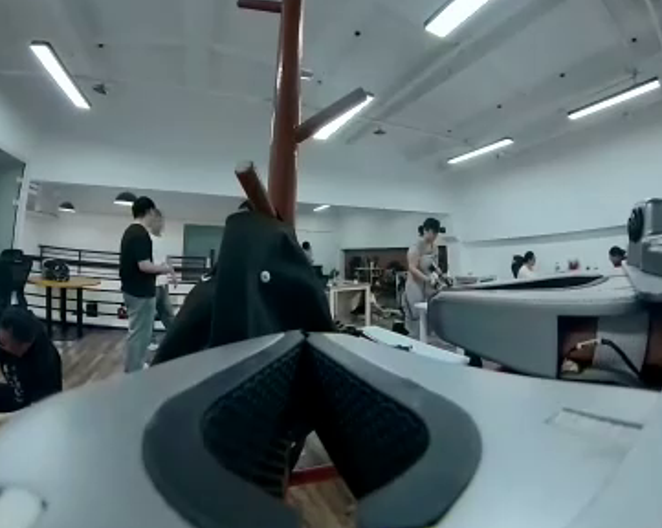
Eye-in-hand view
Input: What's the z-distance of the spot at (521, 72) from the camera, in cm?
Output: 264
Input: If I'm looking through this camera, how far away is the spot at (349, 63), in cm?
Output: 283
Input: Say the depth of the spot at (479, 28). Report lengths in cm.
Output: 207
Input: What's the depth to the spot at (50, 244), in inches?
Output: 145
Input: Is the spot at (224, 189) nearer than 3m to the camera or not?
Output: No
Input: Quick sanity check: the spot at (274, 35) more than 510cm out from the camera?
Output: No
